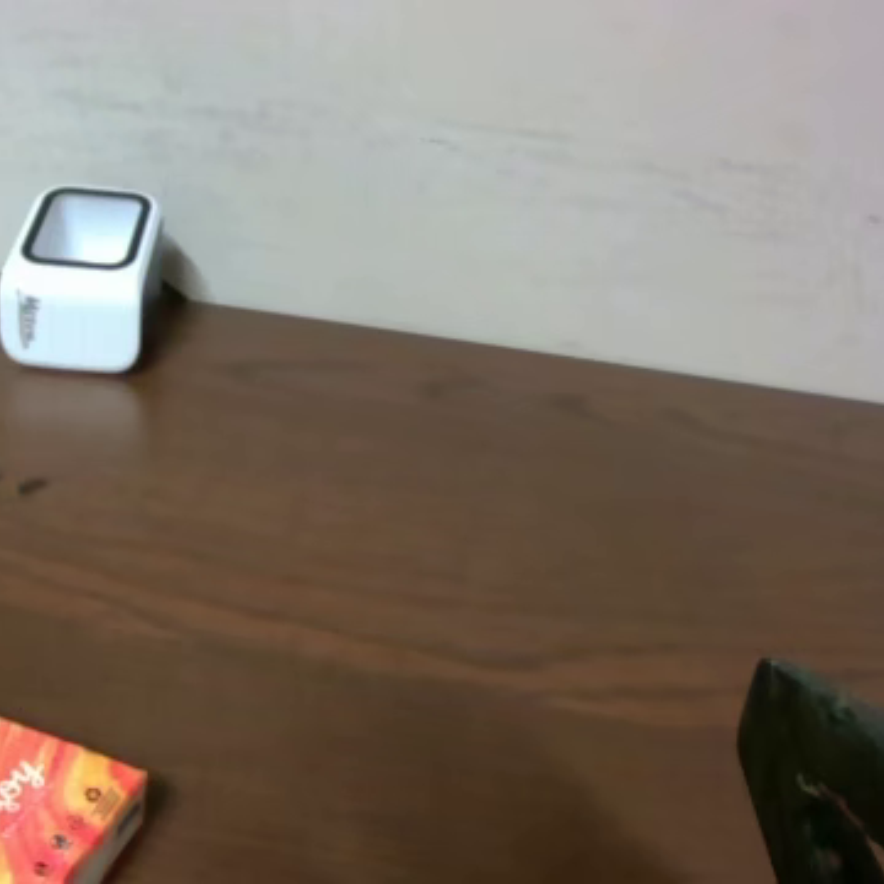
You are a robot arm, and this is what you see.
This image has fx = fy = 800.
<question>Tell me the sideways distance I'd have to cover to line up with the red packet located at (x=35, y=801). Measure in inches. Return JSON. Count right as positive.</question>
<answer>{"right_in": -3.3}</answer>
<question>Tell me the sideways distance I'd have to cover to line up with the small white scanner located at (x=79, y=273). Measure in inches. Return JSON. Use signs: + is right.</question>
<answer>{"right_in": -6.1}</answer>
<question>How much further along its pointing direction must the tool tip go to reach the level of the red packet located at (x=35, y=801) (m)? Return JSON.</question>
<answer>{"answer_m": 0.087}</answer>
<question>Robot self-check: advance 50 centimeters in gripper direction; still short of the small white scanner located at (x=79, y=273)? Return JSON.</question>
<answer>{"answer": false}</answer>
